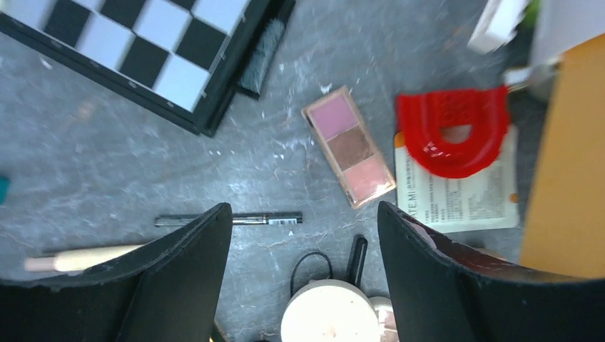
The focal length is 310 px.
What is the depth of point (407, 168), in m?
0.289
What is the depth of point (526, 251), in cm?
18.7
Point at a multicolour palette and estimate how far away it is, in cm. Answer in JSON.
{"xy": [332, 115], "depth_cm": 28.4}
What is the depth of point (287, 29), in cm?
28.8
